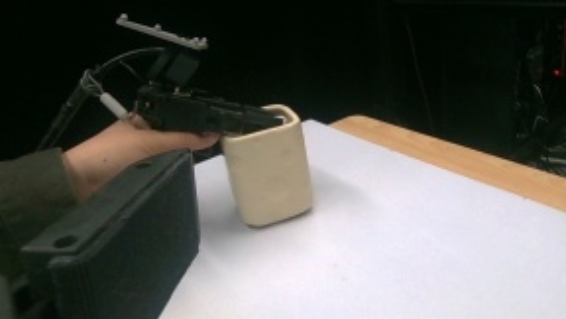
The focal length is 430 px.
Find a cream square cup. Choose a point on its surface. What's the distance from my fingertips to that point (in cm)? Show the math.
Where the fingertips would meet: at (373, 172), depth ≈ 11.2 cm
Cream square cup: at (266, 156), depth ≈ 42.9 cm
Ahead = object depth − fingertip depth = 42.9 − 11.2 = 31.7 cm
Right of the fingertips ≈ -8.2 cm
Down from the fingertips ≈ 0.7 cm
Straight-line distance = √(ahead² + right² + down²) = √(31.7² + (-8.2)² + 0.7²) = 32.8 cm
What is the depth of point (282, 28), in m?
1.335
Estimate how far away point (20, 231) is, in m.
0.341
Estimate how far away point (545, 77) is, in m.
1.946
